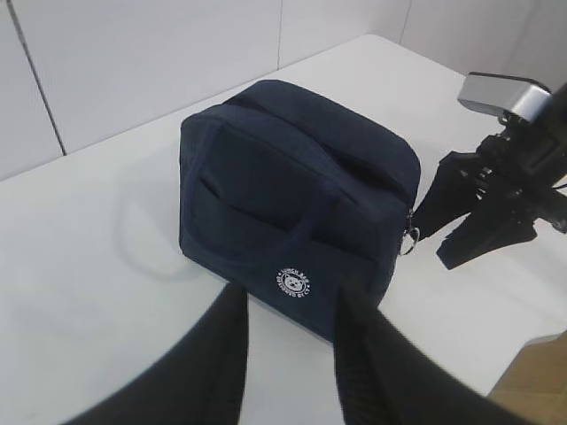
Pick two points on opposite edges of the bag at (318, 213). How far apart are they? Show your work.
True size ~ 19.9 cm
Opposite edges: (180, 145), (397, 253)
Size in the image = sqrt((397 - 180)**2 + (253 - 145)**2) = 242 px
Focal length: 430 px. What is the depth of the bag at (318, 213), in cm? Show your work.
Distance from the camera = focal length * true size / size in the image = 430 * 19.9 / 242 = 35.4 cm
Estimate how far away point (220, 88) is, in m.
0.710
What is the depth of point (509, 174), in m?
0.330
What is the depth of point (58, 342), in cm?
41.6
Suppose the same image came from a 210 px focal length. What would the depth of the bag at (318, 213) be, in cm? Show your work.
Distance from the camera = focal length * true size / size in the image = 210 * 19.9 / 242 = 17.3 cm
